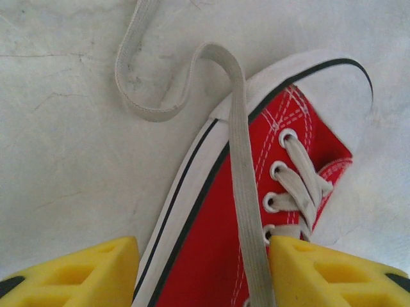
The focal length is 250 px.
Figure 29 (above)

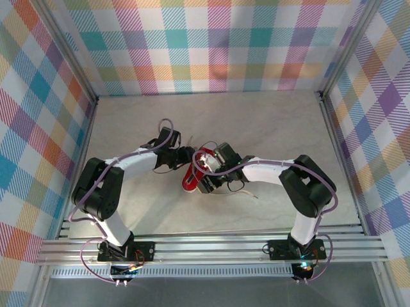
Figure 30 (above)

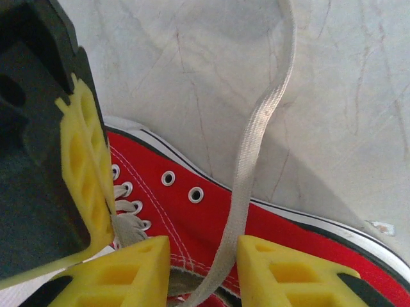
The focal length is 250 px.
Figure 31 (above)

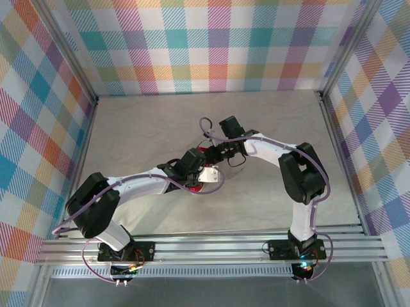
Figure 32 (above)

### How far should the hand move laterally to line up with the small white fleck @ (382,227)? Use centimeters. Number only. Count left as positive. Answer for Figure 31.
-8.2

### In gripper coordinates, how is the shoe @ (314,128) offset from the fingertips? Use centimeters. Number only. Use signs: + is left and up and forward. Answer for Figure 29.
-5.7, 2.8, 5.2

